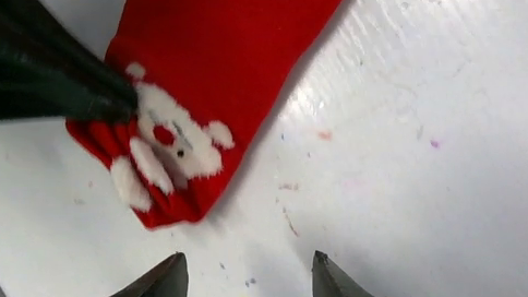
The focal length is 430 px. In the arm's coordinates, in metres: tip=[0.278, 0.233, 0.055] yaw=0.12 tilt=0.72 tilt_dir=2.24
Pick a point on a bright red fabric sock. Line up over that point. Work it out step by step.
Bright red fabric sock: pixel (216, 26)
Going straight down, the gripper lands at: (294, 227)
Error right in the image ~ -0.032 m
Error up in the image ~ 0.082 m
Image right, in the arm's axes = (cos(yaw), sin(yaw)) = (cos(0.12), sin(0.12)) = (0.993, 0.120)
Image up, in the arm's axes = (-sin(yaw), cos(yaw)) = (-0.120, 0.993)
Move = error right * image right + error up * image up = -0.032 * (0.993, 0.120) + 0.082 * (-0.120, 0.993) = (-0.042, 0.078) m
Goal = tip + move = (0.278, 0.233) + (-0.042, 0.078) = (0.236, 0.311) m
Length of the move = sqrt((-0.042)**2 + 0.078**2) = 0.089 m
Lined up already (within 0.02 m)? 0.089 >= 0.02, so no
